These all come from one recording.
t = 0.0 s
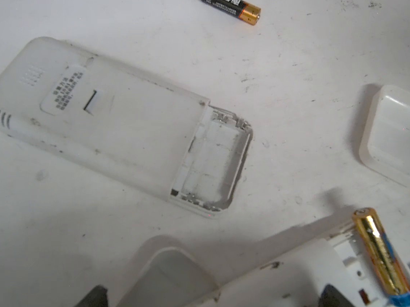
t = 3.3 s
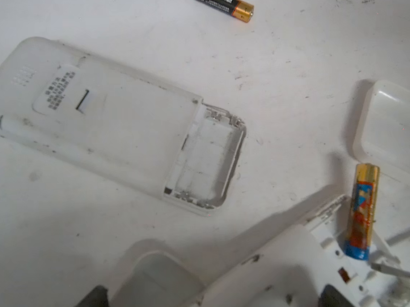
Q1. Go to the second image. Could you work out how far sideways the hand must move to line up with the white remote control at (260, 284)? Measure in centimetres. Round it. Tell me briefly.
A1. About 2 cm to the right, I think.

